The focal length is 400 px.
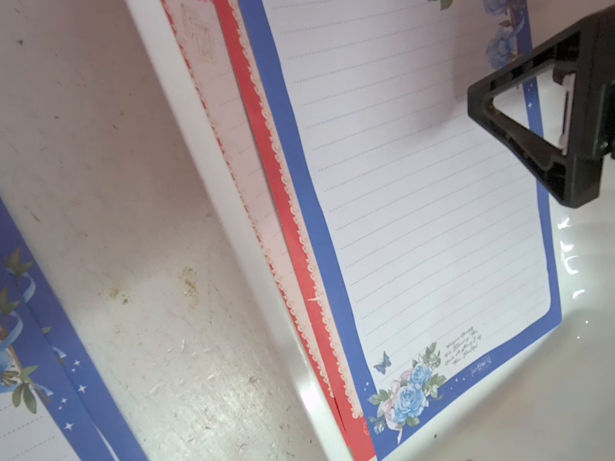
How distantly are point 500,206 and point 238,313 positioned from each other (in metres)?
0.172

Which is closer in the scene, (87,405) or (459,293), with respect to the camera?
(87,405)

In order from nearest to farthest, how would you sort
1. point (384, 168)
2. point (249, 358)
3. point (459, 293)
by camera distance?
1. point (249, 358)
2. point (384, 168)
3. point (459, 293)

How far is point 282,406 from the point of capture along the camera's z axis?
198 mm

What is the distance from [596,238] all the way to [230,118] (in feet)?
0.845

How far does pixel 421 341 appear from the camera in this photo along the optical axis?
0.226 meters

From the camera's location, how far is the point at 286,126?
19.1cm

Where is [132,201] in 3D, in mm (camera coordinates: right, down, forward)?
(-72, -10, 169)

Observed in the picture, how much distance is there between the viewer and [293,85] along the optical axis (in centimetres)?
19.1

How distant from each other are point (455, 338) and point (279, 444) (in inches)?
4.72

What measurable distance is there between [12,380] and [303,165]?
14.5cm

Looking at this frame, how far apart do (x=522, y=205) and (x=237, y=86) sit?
0.619 ft

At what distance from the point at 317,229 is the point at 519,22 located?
0.572 feet

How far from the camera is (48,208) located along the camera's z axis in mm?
158

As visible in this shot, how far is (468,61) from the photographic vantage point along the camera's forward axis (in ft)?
0.758

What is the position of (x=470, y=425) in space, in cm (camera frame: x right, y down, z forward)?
(10.3, 11.6, 23.8)

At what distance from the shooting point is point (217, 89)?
7.11 inches

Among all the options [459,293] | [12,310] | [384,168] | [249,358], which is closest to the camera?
[12,310]

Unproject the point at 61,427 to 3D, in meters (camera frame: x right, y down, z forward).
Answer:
(-0.100, 0.075, 0.159)

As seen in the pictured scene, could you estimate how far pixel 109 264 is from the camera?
0.166m

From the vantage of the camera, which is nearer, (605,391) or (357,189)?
(357,189)

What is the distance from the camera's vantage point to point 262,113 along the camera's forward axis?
188 mm

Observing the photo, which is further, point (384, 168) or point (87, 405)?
point (384, 168)
